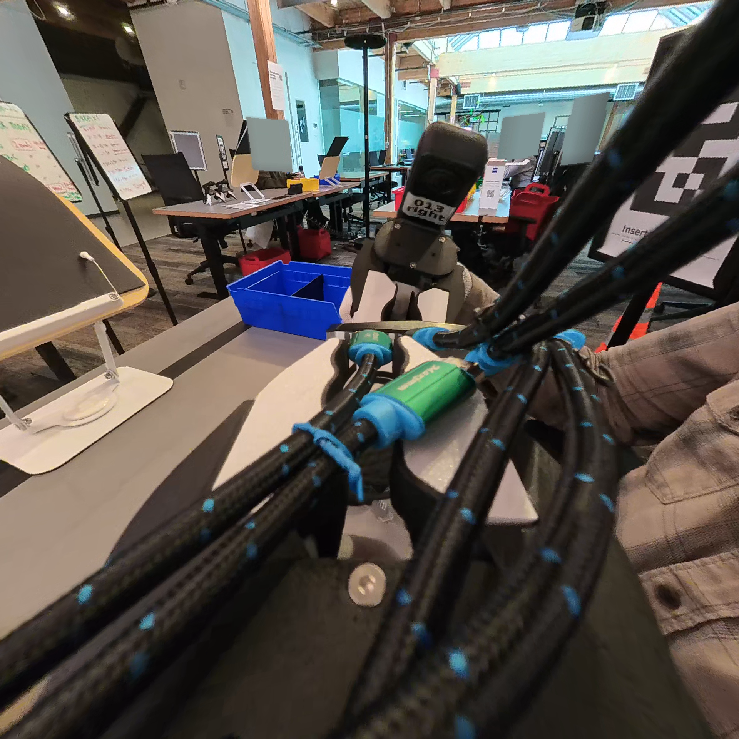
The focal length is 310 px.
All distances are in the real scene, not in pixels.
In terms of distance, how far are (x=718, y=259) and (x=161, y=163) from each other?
3.635 meters

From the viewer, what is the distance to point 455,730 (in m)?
0.036

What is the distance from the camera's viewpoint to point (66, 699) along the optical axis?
4.1cm

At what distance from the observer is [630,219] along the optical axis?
538mm

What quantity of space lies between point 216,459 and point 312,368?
4.3cm

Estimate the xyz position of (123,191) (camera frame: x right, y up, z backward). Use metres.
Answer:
(-1.135, 0.820, -1.432)

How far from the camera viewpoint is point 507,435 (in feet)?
0.230

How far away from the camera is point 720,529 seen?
0.677 feet

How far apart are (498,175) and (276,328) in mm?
1686

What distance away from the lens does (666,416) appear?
33.6cm

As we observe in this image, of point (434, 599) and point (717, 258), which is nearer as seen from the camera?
point (434, 599)

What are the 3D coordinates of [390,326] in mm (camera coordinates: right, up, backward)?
(12, 25, -183)

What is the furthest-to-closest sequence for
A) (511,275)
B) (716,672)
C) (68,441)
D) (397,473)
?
(511,275) → (68,441) → (716,672) → (397,473)

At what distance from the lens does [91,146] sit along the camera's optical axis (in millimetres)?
1311

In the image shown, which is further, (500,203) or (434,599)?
(500,203)

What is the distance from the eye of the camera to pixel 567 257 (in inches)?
2.53

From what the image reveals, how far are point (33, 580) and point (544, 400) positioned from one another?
0.602 m

